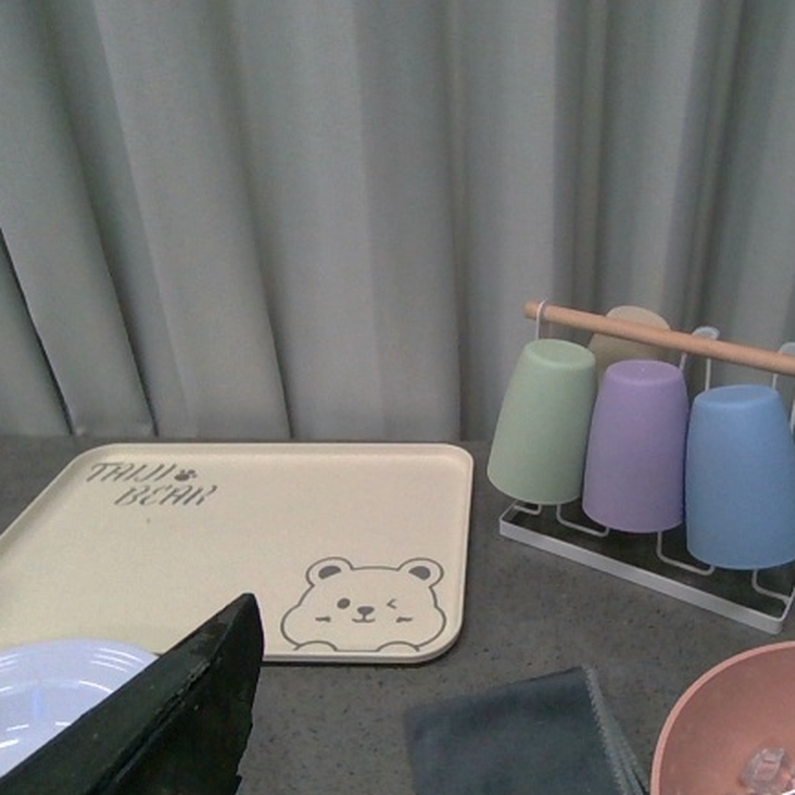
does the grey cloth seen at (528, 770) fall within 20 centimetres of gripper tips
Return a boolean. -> False
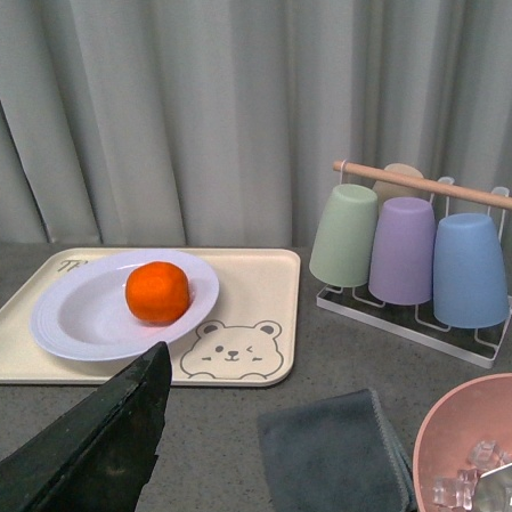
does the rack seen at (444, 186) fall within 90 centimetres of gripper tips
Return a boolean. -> True
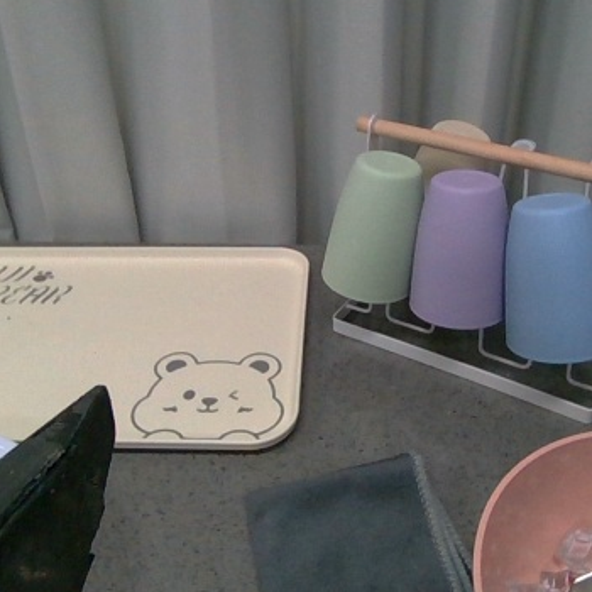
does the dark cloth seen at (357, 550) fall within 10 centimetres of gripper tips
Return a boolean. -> False
